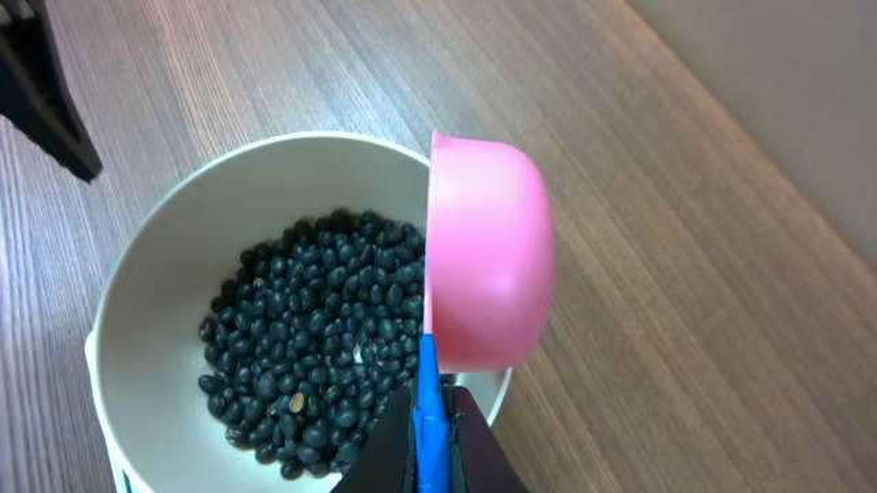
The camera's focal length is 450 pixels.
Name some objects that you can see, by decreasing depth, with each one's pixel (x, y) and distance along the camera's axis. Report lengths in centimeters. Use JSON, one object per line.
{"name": "black bean", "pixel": [413, 306], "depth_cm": 22.3}
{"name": "black bean", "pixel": [228, 362], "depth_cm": 21.0}
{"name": "black bean", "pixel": [208, 384], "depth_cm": 20.8}
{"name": "black bean", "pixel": [366, 399], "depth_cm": 20.8}
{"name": "black bean", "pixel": [266, 389], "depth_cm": 20.5}
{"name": "black bean", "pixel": [215, 404], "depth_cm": 20.4}
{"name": "black bean", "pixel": [233, 414], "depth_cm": 20.4}
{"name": "black bean", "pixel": [344, 419], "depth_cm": 20.3}
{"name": "black bean", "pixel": [265, 453], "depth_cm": 20.1}
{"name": "black bean", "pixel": [236, 436], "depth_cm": 20.1}
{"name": "black bean", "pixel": [288, 425], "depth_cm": 20.1}
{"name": "black bean", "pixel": [313, 436], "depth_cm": 19.9}
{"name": "black bean", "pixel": [306, 453], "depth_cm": 19.8}
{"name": "black bean", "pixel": [291, 469], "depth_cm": 19.8}
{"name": "white bowl", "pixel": [154, 415], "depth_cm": 17.9}

